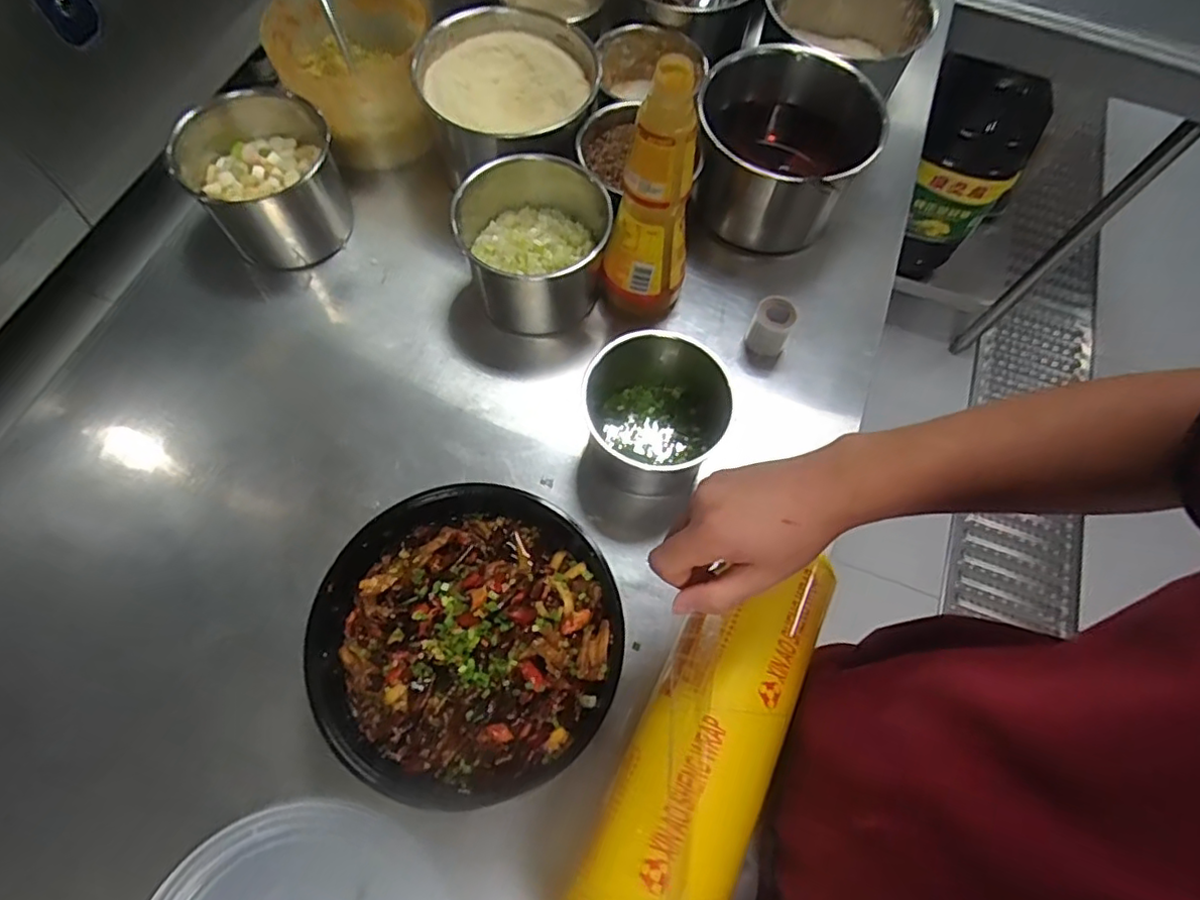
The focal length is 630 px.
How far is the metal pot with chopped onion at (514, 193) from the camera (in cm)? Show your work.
Endpoints: (531, 154), (531, 335)
Actual size ≈ 19.1 cm
Size in the image = 335 - 154 = 181 px
Distance from the camera = focal length · actual size / size in the image = 630 · 19.1 / 181 = 66.5 cm
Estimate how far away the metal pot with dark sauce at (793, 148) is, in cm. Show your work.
Endpoints: (786, 42), (786, 254)
Actual size ≈ 24.4 cm
Size in the image = 254 - 42 = 212 px
Distance from the camera = focal length · actual size / size in the image = 630 · 24.4 / 212 = 72.5 cm
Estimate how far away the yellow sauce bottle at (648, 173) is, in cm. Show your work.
Endpoints: (670, 54), (637, 319)
Actual size ≈ 25.0 cm
Size in the image = √((670 - 637)² + (319 - 54)²) = 267 px
Distance from the camera = focal length · actual size / size in the image = 630 · 25.0 / 267 = 59.0 cm
